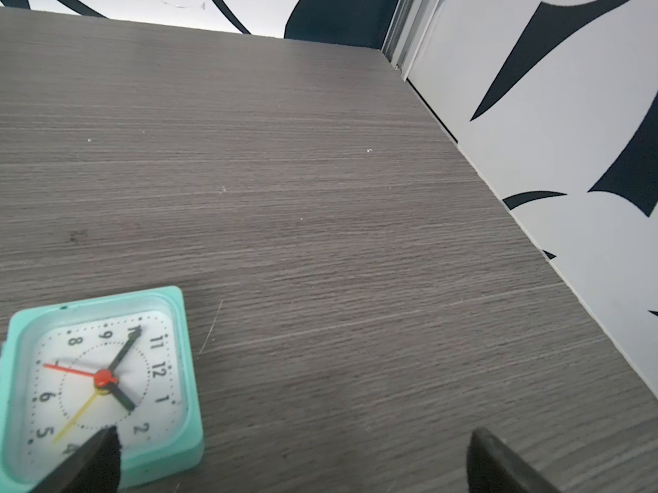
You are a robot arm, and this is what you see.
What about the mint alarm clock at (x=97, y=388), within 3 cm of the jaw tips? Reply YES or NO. NO
